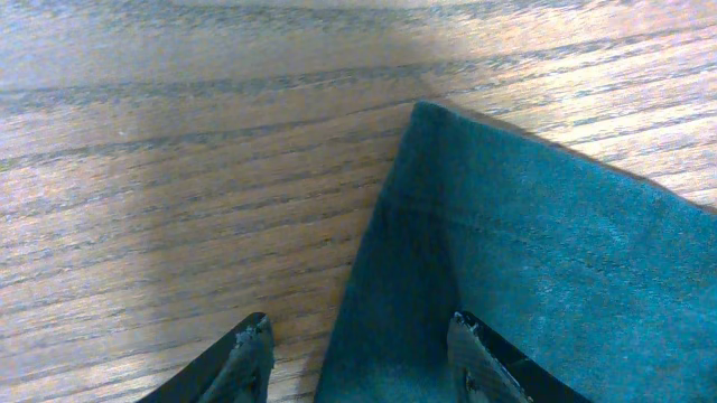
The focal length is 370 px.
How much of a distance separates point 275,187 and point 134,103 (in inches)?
1.66

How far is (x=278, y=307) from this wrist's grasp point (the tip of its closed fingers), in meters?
0.022

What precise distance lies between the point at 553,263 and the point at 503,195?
24 mm

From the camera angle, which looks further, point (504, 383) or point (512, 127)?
point (512, 127)

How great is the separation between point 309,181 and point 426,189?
3.1 cm

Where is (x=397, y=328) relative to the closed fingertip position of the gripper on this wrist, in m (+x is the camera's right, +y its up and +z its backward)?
(0.011, 0.000, -0.003)

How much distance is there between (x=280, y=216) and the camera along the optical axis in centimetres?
9.6

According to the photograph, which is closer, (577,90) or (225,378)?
(225,378)

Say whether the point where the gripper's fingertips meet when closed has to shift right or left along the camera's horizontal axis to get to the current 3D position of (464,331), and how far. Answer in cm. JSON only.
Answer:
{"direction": "right", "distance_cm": 2.5}

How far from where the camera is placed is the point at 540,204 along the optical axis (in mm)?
97

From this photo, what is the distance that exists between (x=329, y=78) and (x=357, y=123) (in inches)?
0.54

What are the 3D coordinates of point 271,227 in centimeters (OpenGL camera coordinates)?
(-2.4, -0.7, -9.6)

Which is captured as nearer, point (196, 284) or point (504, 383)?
point (504, 383)

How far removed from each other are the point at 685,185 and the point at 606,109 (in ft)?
0.100

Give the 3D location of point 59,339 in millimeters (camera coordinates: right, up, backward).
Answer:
(-81, -37, -97)

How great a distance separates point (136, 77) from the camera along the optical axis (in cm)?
9.3

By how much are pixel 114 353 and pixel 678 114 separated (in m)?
0.165

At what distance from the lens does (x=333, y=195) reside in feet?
0.315

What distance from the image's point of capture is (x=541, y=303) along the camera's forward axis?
0.099 metres

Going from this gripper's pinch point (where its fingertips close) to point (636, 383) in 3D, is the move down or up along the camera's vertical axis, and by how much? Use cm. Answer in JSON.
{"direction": "down", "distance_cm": 1.7}

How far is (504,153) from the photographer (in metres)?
0.095

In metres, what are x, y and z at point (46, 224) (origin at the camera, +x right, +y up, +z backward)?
(-0.083, -0.006, -0.095)

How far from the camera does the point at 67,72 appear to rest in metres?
0.093

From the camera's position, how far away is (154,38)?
93 mm

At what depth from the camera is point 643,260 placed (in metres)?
0.099
